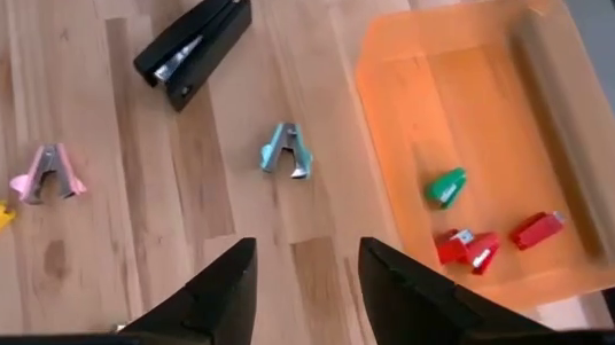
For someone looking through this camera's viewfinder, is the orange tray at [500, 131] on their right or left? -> right
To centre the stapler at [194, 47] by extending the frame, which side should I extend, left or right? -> left
